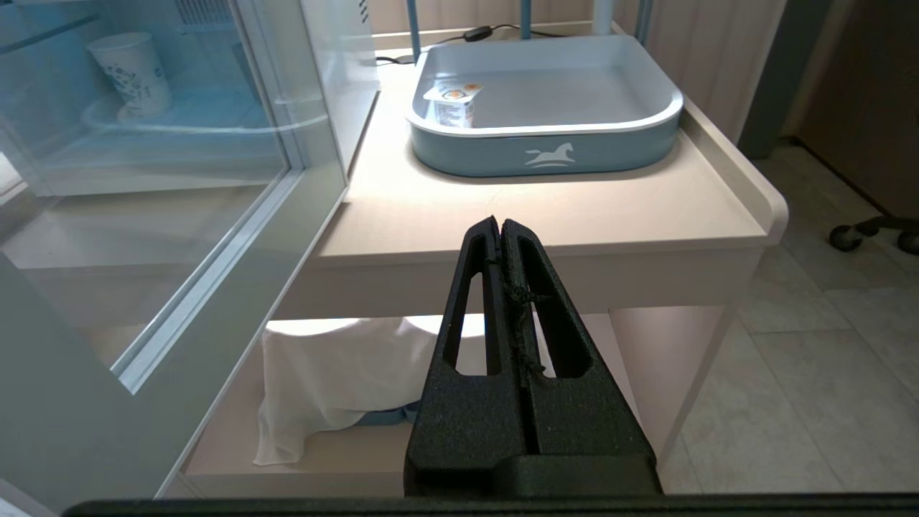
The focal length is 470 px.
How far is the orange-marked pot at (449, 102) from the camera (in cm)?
59.8
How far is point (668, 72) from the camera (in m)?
1.04
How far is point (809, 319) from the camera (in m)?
1.48
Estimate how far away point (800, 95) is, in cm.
216.1
